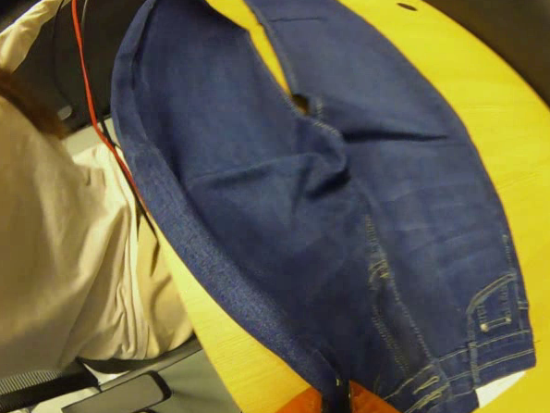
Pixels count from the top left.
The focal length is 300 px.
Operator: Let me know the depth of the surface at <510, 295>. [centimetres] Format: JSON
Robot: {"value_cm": 23.3}
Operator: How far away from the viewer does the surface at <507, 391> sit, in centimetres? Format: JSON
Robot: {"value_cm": 19.6}
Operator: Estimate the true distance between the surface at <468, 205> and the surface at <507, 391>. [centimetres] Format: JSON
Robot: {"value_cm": 25.6}
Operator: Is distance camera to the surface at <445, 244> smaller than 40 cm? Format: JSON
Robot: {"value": true}
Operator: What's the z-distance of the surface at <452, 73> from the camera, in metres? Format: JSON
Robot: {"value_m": 0.429}
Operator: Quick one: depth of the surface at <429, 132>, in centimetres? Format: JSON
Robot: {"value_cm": 31.7}
